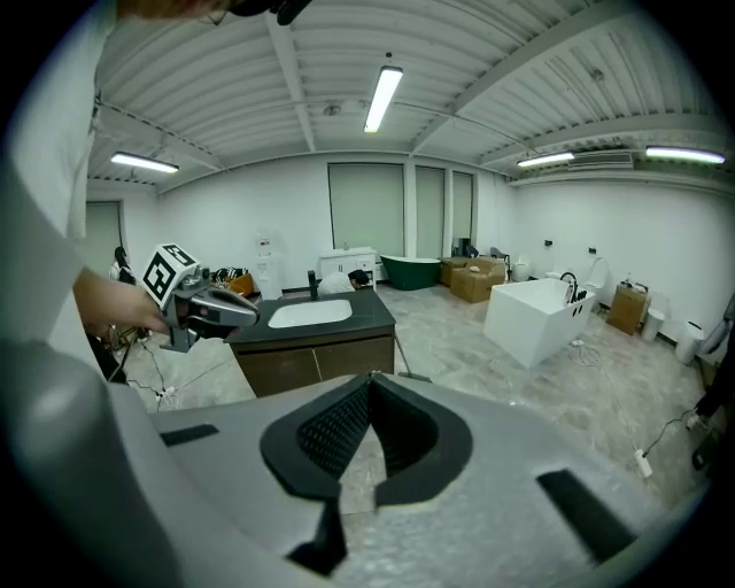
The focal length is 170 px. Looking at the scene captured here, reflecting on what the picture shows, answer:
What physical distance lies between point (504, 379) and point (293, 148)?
447.5 cm

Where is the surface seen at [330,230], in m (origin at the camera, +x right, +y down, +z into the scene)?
(-0.783, -1.163, 3.344)

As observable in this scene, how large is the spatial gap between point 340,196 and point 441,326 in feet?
9.90

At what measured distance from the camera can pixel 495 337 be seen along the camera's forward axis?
5.339 feet

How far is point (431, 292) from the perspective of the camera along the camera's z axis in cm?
317.7

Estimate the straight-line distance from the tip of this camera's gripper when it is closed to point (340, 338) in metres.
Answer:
0.68

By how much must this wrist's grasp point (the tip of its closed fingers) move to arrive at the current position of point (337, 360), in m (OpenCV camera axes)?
(-0.148, 0.298, 0.687)

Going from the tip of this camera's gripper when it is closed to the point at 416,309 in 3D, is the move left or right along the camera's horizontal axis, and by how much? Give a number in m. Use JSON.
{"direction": "right", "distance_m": 0.722}

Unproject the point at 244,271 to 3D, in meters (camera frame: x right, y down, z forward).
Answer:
(-2.627, -0.341, 3.168)

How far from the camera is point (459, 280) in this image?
2802 mm

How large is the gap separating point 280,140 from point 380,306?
3.44 metres

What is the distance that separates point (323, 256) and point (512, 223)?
4.93m

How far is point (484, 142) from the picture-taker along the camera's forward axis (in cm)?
234.0

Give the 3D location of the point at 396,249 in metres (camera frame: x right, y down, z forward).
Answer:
(0.619, -0.848, 3.768)

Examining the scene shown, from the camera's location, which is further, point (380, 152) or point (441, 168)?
point (441, 168)

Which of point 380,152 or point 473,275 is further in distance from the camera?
point 380,152

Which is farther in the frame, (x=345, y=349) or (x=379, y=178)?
(x=379, y=178)

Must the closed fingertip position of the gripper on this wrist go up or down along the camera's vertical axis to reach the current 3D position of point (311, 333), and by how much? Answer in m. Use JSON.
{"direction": "down", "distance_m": 0.149}

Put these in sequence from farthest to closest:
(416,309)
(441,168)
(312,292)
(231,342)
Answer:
1. (441,168)
2. (416,309)
3. (312,292)
4. (231,342)

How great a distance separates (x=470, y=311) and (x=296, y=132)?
13.117 feet

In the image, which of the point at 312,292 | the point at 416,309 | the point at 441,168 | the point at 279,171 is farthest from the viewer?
the point at 441,168

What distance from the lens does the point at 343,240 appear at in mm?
3515

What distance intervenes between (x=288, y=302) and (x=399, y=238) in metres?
3.11

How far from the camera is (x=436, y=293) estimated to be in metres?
3.13

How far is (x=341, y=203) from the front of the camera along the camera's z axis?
129.58 inches

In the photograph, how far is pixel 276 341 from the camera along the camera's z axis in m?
0.69

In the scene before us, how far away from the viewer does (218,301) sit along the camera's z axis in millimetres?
213
